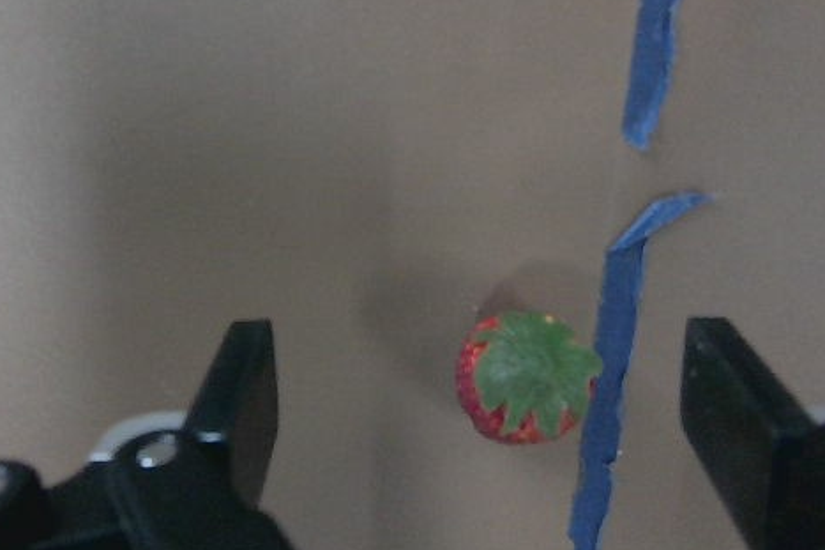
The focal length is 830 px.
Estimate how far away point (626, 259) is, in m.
0.199
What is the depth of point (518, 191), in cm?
19.6
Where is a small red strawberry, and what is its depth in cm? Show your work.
Pixel: (523, 374)
Opposite edges: (460, 358), (590, 398)
Size in pixels = sqrt((590 - 460)^2 + (398 - 358)^2) = 136 px
Actual size: about 2.9 cm
Depth = focal length * actual size / size in pixels = 830 * 2.9 / 136 = 17.7 cm
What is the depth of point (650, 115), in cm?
19.2
